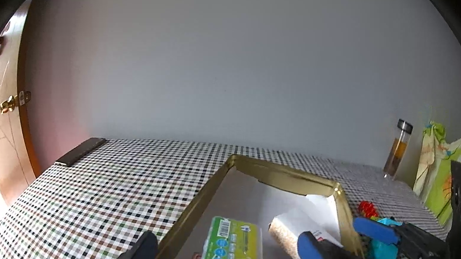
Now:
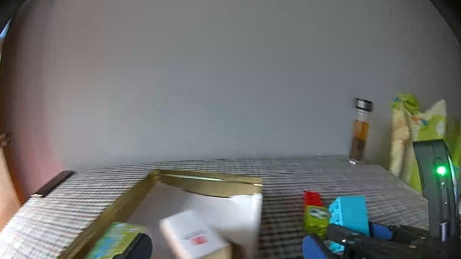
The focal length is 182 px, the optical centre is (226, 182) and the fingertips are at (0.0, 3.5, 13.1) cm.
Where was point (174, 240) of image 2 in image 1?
[292, 239]
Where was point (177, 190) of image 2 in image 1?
[254, 181]
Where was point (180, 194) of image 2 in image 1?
[258, 185]
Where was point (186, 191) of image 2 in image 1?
[262, 182]
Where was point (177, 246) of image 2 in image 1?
[295, 246]
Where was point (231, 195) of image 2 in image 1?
[307, 193]
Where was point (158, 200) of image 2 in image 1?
[235, 189]
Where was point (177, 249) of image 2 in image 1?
[295, 249]
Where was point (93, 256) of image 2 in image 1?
out of view
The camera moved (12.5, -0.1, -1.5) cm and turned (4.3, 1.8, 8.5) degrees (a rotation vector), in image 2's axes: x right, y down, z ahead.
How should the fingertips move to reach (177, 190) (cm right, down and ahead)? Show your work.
Same point in image 1: (254, 181)
Lens distortion: small
Without the rotation = (254, 181) rotated by (-4.3, -1.8, -8.5) degrees = (249, 191)
Disparity in x = 249 - 177 = 72 px
Pixels from centre = 249 - 226 = 23 px
Depth = (focal length · move right - pixels from centre · move ahead) / disparity = (182 · 12.5 - 23 · (-1.5)) / 72 = (2275 - (-34.5)) / 72 = 2309.5 / 72 = 32.1 cm
Right of the camera ≈ -8.8 cm
Down from the camera ≈ 1.5 cm
Offset = (right, down, depth) - fingertips = (-8.8, 1.5, 32.1) - (0.0, 3.5, 13.1) = (-8.8, -2.0, 19.0) cm
Between the fingers? no
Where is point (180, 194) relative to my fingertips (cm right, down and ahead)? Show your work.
Same point in image 1: (258, 185)
Lens distortion: small
Without the rotation = (258, 185) rotated by (-4.3, -1.8, -8.5) degrees = (253, 194)
Disparity in x = 253 - 180 = 73 px
Pixels from centre = 253 - 226 = 27 px
Depth = (focal length · move right - pixels from centre · move ahead) / disparity = (182 · 12.5 - 27 · (-1.5)) / 73 = (2275 - (-40.5)) / 73 = 2315.5 / 73 = 31.7 cm
Right of the camera ≈ -8.3 cm
Down from the camera ≈ 2.2 cm
Offset = (right, down, depth) - fingertips = (-8.3, 2.2, 31.7) - (0.0, 3.5, 13.1) = (-8.3, -1.3, 18.6) cm
Between the fingers? no
